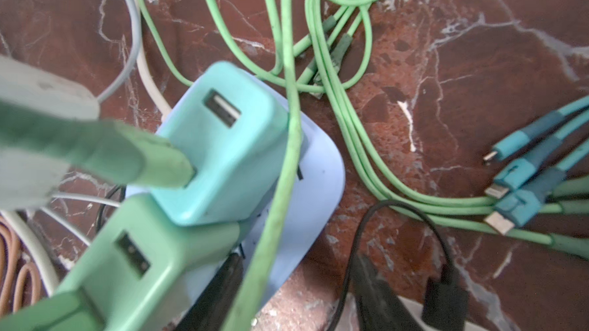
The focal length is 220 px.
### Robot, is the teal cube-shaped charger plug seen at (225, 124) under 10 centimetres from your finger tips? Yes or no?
yes

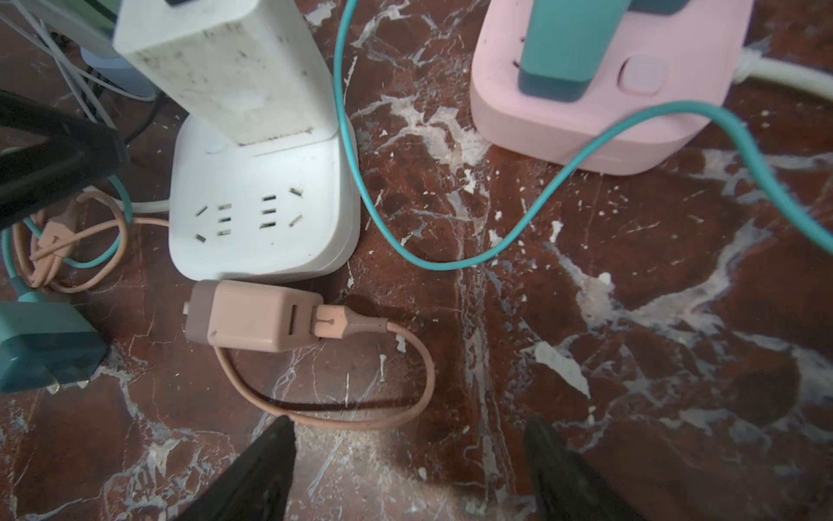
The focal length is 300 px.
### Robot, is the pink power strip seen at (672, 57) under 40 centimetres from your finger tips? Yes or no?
yes

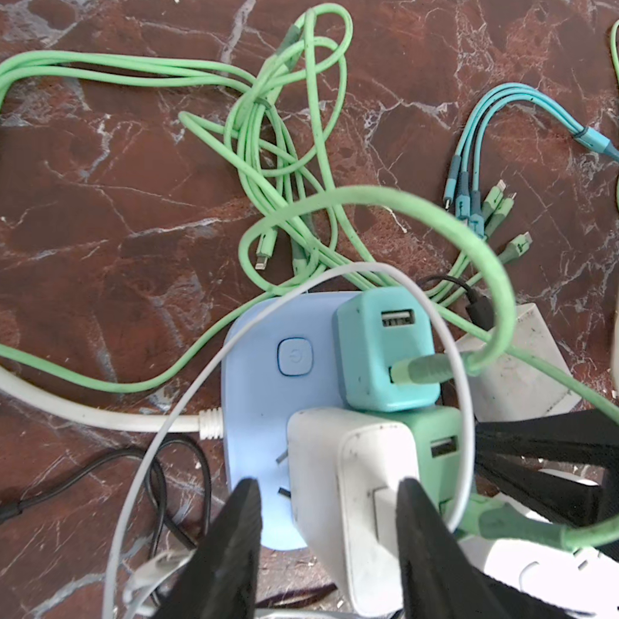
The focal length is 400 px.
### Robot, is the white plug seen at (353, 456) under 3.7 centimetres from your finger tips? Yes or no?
yes

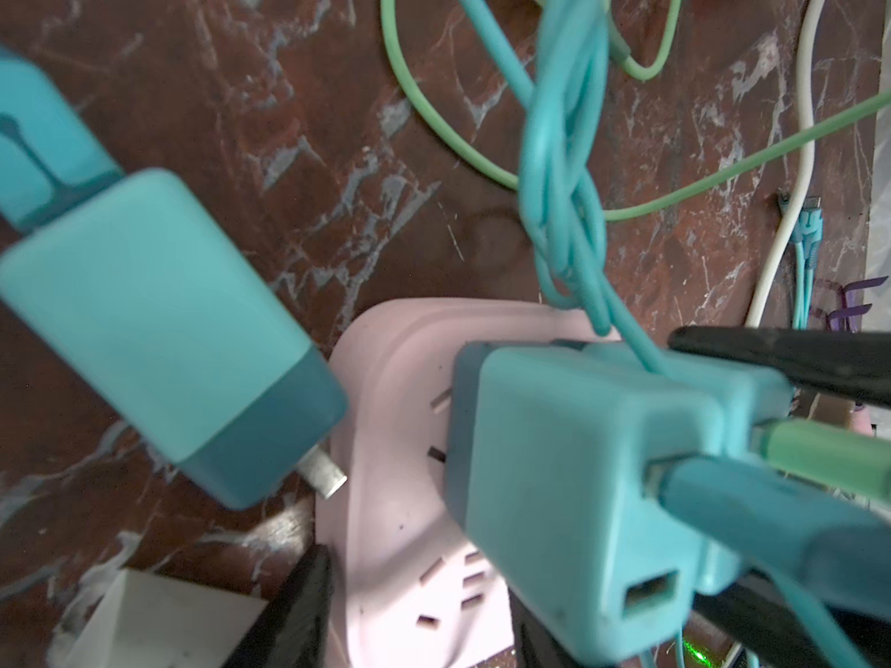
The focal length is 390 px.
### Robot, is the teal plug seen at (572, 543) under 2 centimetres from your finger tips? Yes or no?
no

